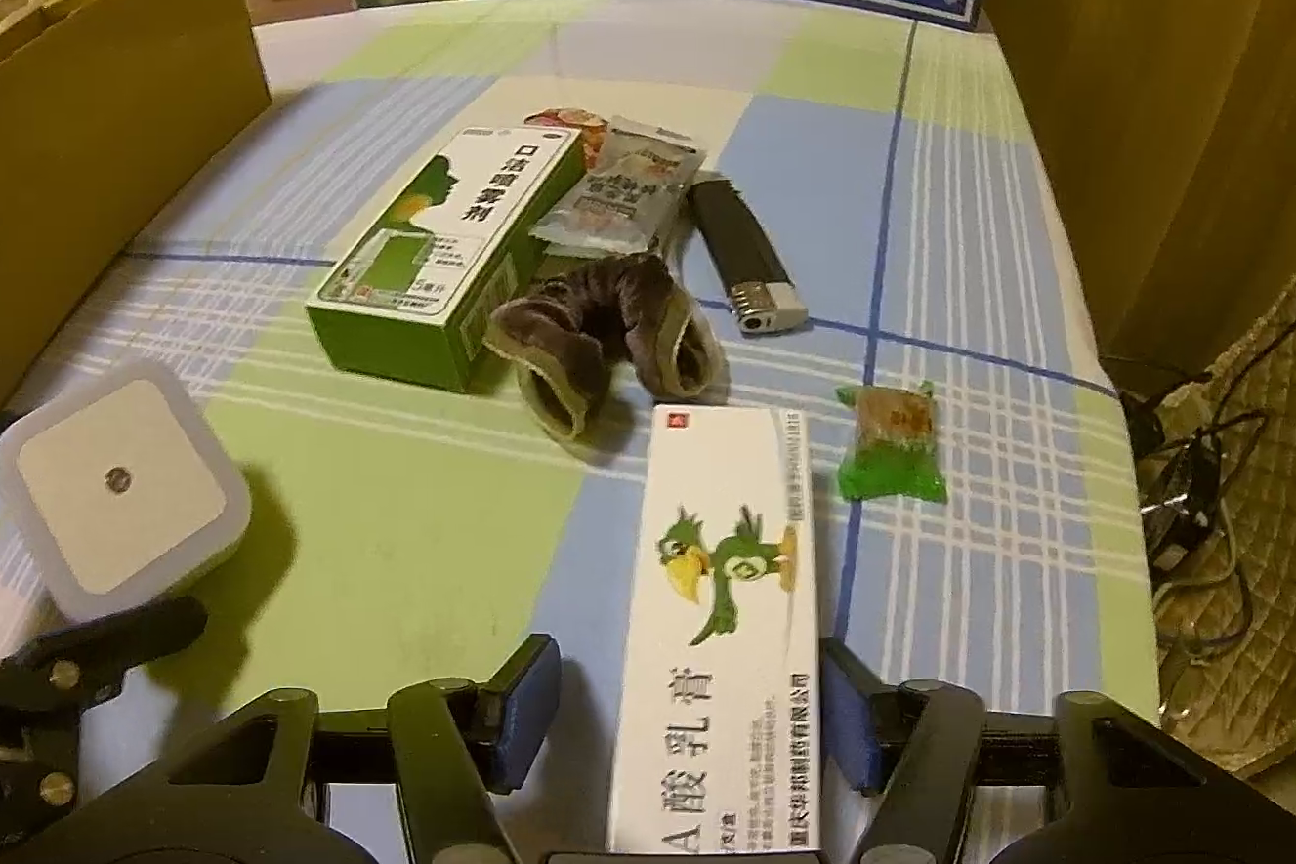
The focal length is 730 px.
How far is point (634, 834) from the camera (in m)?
0.12
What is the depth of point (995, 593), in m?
0.18
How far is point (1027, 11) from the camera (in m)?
0.48
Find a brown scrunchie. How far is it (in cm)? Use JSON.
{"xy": [602, 348], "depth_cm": 19.8}
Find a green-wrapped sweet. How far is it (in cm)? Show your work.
Pixel: (891, 441)
Edges: (891, 495), (892, 387)
Size in the image = √((892 − 891)² + (495 − 387)²) = 108 px
Actual size ≈ 3.1 cm
Depth = focal length × actual size ÷ size in the image = 730 × 3.1 ÷ 108 = 21.0 cm
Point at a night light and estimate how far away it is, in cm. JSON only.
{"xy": [124, 486], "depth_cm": 14.9}
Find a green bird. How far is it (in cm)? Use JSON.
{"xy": [732, 572], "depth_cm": 15.2}
